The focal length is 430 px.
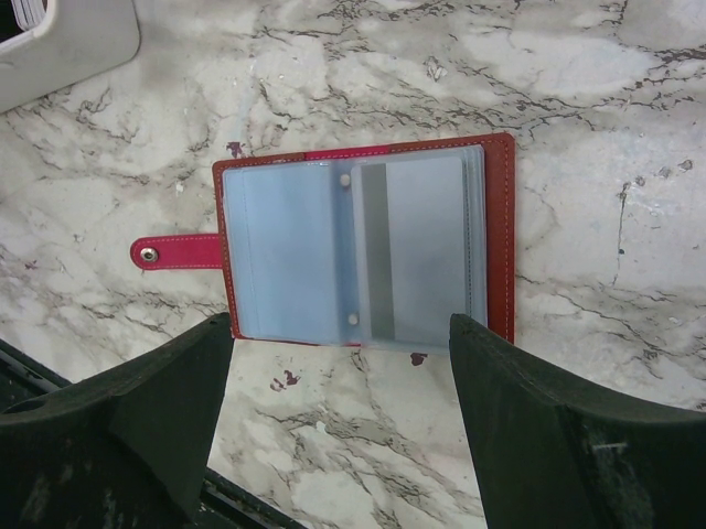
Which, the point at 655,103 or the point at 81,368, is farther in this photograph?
the point at 81,368

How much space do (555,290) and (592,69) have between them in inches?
3.75

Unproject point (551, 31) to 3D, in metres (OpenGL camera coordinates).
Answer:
(0.082, 0.100, -0.180)

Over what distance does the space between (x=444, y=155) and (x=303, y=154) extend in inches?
2.92

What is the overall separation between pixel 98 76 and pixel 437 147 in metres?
0.217

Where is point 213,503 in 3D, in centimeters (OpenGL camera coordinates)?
(-9.9, -16.4, -29.7)

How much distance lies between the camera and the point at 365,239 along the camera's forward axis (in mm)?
212

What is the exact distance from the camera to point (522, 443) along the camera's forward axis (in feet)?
0.274

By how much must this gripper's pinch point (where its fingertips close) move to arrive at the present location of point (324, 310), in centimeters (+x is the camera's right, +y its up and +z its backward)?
(-1.1, -0.3, -7.7)

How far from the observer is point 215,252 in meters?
0.256

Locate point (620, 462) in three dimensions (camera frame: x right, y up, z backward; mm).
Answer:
(33, -24, -53)

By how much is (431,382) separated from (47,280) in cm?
28.5

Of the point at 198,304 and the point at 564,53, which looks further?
the point at 198,304

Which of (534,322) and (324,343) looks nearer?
(534,322)

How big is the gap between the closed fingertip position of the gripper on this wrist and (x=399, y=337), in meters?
0.072

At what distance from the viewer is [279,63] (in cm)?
22.4

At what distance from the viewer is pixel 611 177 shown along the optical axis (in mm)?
182

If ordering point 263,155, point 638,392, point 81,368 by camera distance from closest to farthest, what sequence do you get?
point 638,392 < point 263,155 < point 81,368

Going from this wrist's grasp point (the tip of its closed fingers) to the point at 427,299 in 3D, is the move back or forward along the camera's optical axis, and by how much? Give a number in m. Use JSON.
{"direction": "forward", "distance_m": 0.055}

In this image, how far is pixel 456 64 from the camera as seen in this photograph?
0.640ft

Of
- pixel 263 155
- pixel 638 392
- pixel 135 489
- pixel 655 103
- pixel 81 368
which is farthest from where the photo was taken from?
pixel 81 368

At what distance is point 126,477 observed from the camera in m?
0.080

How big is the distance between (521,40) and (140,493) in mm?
208

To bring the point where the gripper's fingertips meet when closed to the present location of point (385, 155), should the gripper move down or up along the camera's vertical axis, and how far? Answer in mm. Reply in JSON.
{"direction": "up", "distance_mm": 73}

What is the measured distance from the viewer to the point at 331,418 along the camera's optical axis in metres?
0.252

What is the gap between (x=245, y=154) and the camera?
0.240 m

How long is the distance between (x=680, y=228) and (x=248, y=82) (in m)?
0.217
